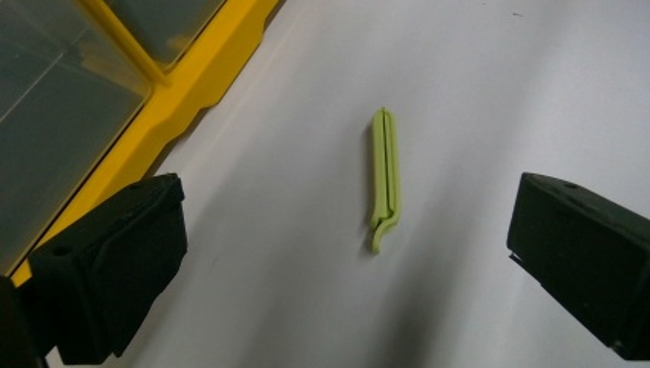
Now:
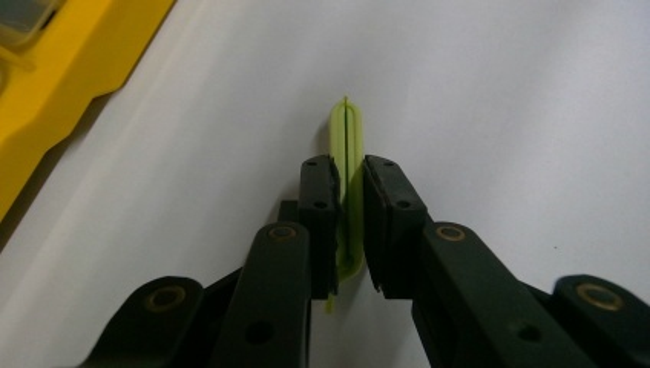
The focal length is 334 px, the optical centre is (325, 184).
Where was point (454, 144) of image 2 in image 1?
[465, 141]
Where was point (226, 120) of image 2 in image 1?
[294, 124]
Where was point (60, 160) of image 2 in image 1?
[171, 152]
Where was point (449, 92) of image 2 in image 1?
[460, 105]
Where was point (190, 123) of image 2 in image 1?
[268, 127]
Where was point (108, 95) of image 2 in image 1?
[208, 108]
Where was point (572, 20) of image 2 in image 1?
[549, 56]
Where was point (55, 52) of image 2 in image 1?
[186, 74]
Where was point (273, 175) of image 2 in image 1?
[330, 162]
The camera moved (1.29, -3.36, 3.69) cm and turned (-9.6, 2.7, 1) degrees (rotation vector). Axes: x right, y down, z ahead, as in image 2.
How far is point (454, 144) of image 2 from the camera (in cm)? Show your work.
In image 1: (465, 141)
Lens distortion: small
Without the rotation = (465, 141) rotated by (9.6, -2.7, -1) degrees = (450, 81)
Shift in y = 81 - 144 = -63 px
Pixels from centre = 81 - 184 = -103 px
Depth = (focal length * move down - pixels from centre * move ahead) / shift = (334 * (-3.36) - (-103) * 3.69) / (-63) = (-1122.24 - (-380.07)) / (-63) = -742.17 / (-63) = 11.8 cm
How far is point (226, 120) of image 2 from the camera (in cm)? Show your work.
In image 1: (294, 124)
Lens distortion: small
Without the rotation = (294, 124) rotated by (9.6, -2.7, -1) degrees = (275, 64)
Shift in y = 64 - 120 = -56 px
Pixels from centre = 64 - 184 = -120 px
Depth = (focal length * move down - pixels from centre * move ahead) / shift = (334 * (-3.36) - (-120) * 3.69) / (-56) = (-1122.24 - (-442.8)) / (-56) = -679.44 / (-56) = 12.1 cm
